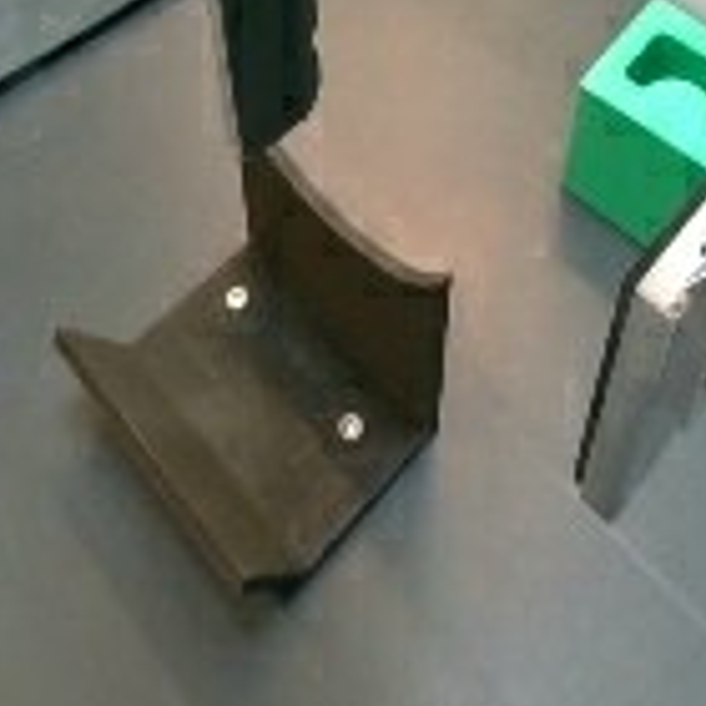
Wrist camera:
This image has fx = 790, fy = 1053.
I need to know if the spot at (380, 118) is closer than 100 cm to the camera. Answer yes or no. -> Yes.
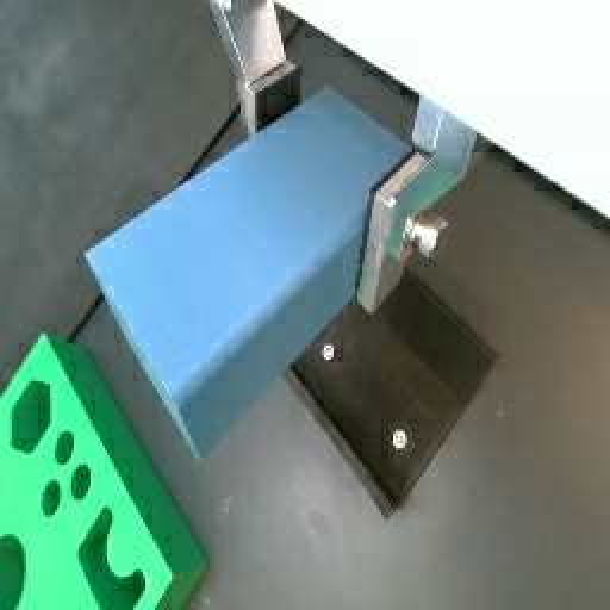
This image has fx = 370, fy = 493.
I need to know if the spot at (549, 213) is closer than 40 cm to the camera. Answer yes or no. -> Yes.
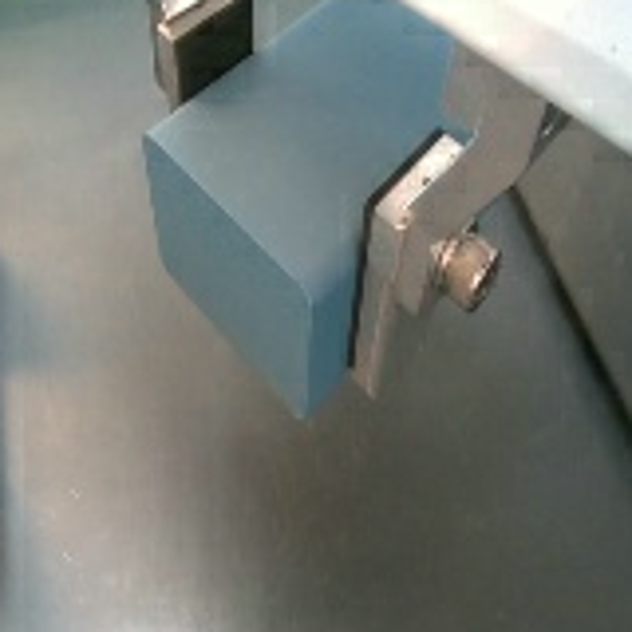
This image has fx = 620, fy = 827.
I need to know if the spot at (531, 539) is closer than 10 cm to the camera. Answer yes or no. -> No.
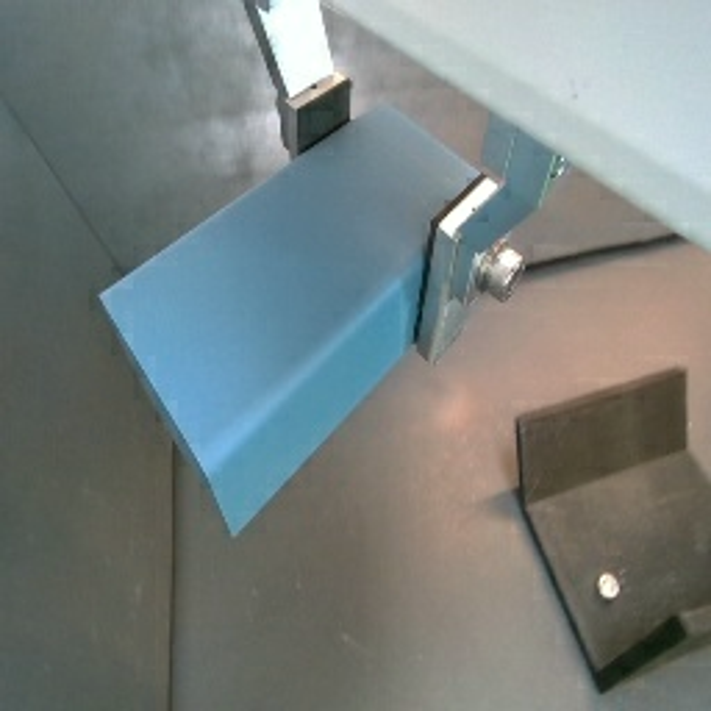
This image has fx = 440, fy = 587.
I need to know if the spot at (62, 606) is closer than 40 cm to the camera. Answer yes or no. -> Yes.
